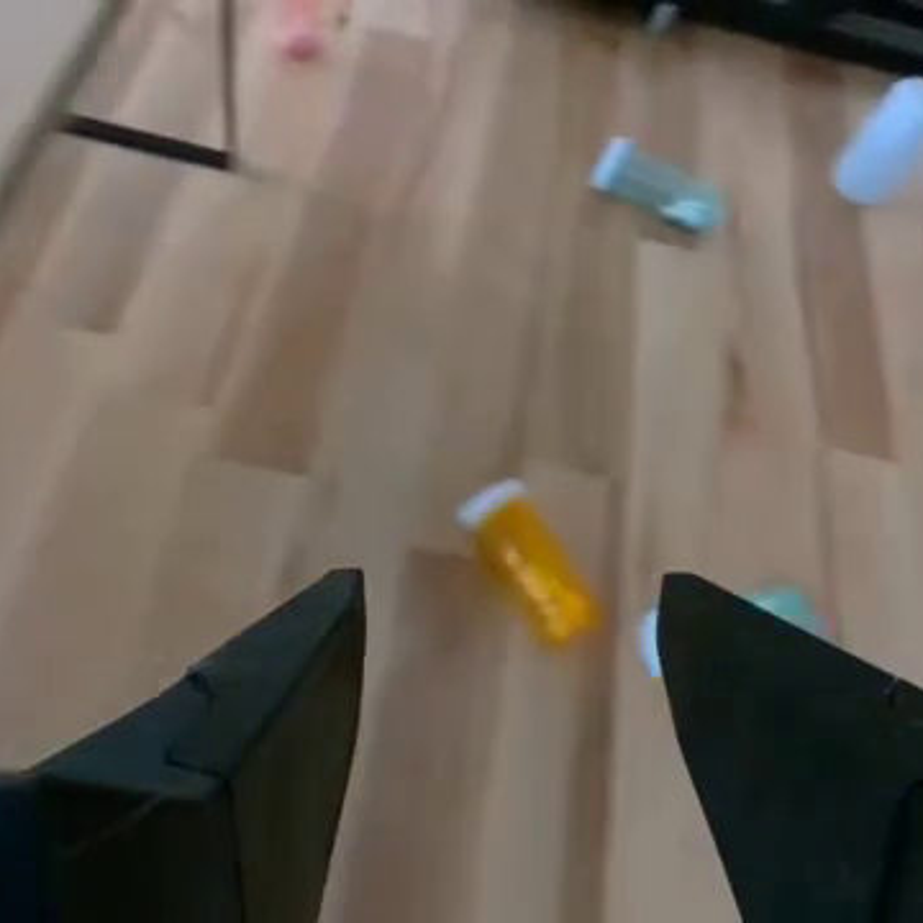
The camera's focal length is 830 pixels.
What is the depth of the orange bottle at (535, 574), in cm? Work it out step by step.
Physical span ≈ 6.5 cm
Edge pixels: (482, 491), (575, 635)
Span in the image = √((575 - 482)² + (635 - 491)²) = 171 px
Depth = focal length · physical span / span in the image = 830 · 6.5 / 171 = 31.5 cm
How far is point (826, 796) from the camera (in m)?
0.069
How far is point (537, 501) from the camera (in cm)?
34.8
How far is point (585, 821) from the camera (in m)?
0.294
